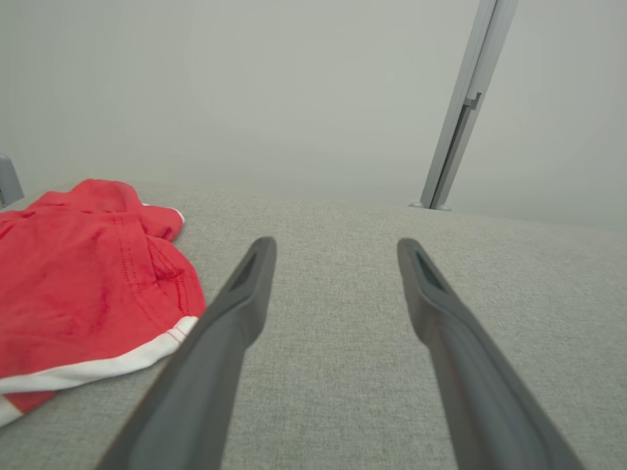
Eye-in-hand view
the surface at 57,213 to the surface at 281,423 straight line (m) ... 0.235
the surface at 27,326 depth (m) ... 0.193
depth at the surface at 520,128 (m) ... 0.644
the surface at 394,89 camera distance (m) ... 0.625
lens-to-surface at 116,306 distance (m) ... 0.236
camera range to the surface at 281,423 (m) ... 0.186
